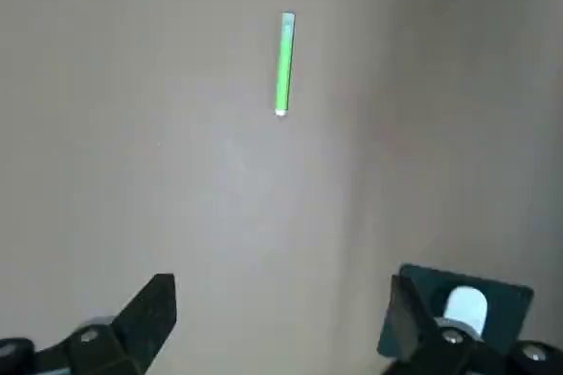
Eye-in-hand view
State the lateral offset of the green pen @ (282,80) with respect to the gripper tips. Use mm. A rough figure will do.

The horizontal offset in the image from the tool tip to the green pen @ (282,80) is 28 mm left.

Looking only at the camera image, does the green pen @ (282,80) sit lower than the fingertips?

No.

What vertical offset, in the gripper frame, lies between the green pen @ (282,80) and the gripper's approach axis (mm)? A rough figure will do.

In the wrist camera image, the vertical offset of the green pen @ (282,80) from the gripper's pointing line is 113 mm up.

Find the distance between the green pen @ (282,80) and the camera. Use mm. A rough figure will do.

The green pen @ (282,80) is at a depth of 504 mm.

